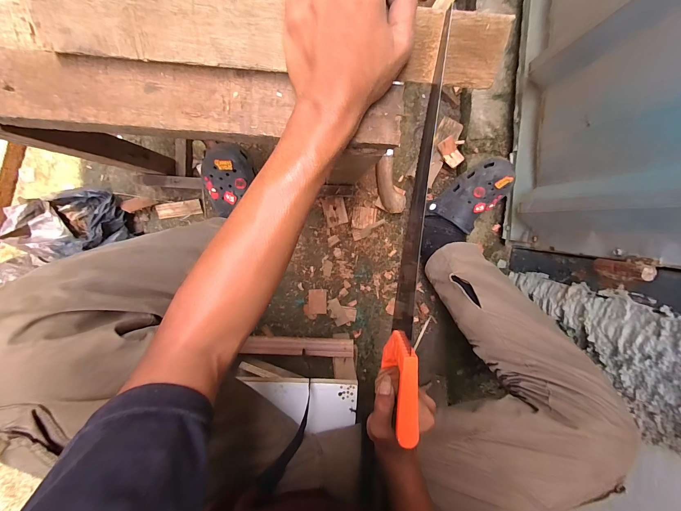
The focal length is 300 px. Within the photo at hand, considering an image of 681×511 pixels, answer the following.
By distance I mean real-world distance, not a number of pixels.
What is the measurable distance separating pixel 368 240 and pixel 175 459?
0.604 metres

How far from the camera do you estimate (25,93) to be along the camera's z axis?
0.893 feet

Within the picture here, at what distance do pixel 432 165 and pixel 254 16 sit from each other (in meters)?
0.534

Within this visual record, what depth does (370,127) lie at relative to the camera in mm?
299

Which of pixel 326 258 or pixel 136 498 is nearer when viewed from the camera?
pixel 136 498

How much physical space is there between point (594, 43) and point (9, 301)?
738mm

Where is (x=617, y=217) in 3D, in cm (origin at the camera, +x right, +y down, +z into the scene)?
(38.4, -5.2, 42.1)

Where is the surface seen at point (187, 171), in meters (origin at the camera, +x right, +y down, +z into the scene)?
(-0.347, -0.191, 0.687)

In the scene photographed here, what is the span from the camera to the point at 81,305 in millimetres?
261

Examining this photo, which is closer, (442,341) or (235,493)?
(235,493)

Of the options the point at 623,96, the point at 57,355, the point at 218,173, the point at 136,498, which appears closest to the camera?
the point at 136,498

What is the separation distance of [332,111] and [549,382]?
459mm

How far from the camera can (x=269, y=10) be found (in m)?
0.249

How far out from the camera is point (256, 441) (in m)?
0.386

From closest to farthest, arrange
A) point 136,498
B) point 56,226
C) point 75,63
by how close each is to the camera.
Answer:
1. point 136,498
2. point 75,63
3. point 56,226

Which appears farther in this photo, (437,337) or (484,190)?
(437,337)

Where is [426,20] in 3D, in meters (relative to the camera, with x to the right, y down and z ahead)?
(0.072, -0.198, 0.255)

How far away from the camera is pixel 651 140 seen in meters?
0.380

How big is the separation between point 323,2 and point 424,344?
74.7 centimetres

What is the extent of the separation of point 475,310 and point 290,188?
0.424 metres

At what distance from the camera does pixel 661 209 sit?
36.7 cm

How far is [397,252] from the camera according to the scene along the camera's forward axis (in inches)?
29.46

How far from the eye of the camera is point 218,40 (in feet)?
0.851
